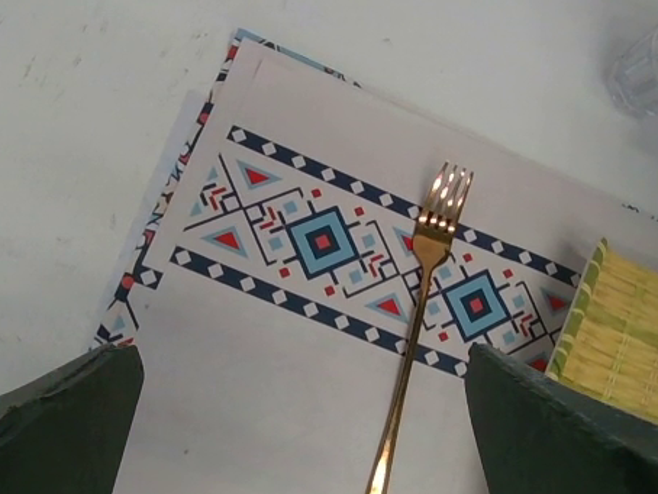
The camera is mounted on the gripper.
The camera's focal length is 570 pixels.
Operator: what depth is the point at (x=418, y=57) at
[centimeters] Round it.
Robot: around 37 cm
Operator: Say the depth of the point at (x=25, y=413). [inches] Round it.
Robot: around 4 in
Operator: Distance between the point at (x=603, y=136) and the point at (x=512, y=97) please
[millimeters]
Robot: around 69 mm
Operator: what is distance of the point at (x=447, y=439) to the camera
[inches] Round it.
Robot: around 12 in
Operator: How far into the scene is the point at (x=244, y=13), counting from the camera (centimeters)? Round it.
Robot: around 35 cm
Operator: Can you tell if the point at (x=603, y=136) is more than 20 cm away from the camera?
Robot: yes
